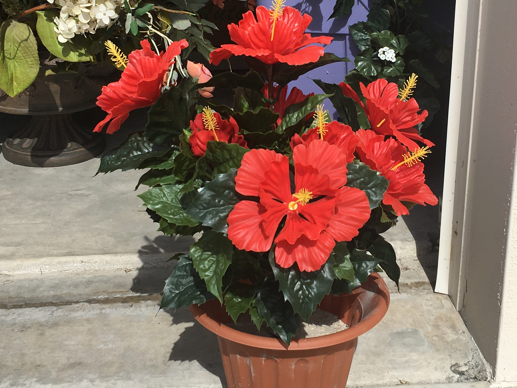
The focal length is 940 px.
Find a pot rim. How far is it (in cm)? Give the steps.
Location: (303, 342)
Edge pixels: (201, 324), (385, 312)
Size in pixels = √((385 - 201)² + (324 - 312)²) = 184 px
True size ≈ 26.2 cm
Depth = focal length × true size / size in pixels = 940 × 26.2 / 184 = 133.8 cm
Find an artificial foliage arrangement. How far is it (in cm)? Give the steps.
Location: (268, 171)
Edge pixels: (130, 54), (399, 276)
Size in pixels = √((399 - 130)² + (276 - 54)²) = 349 px
True size ≈ 46.8 cm
Depth = focal length × true size / size in pixels = 940 × 46.8 / 349 = 126.1 cm
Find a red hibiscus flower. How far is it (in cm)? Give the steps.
Location: (299, 209)
Edge pixels: (229, 215), (366, 197)
Size in pixels = √((366 - 229)² + (215 - 197)²) = 138 px
True size ≈ 17.3 cm
Depth = focal length × true size / size in pixels = 940 × 17.3 / 138 = 117.8 cm
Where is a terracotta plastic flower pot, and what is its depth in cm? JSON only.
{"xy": [295, 369], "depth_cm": 135.3}
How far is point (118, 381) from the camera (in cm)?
158.7
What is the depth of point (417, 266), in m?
1.925
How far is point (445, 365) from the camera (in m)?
1.621
